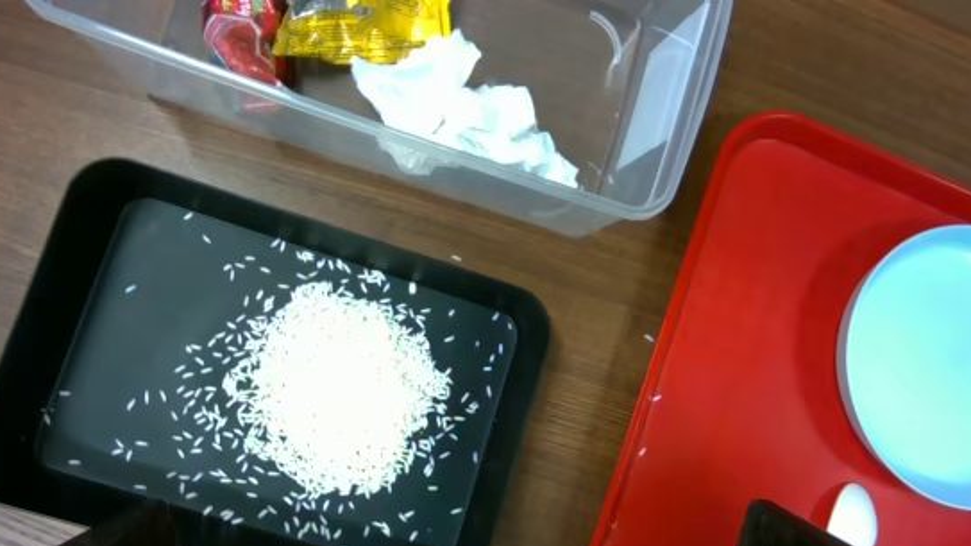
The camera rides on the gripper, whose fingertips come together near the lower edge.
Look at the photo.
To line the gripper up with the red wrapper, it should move 12 cm left and 8 cm up.
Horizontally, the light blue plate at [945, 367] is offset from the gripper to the right.
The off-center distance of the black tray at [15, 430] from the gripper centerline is 24 cm left.
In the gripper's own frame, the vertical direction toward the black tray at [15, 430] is down.
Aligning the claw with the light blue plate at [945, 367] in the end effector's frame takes 33 cm right and 13 cm down.
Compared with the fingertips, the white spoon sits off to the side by 25 cm right.
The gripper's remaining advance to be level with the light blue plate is 27 cm.
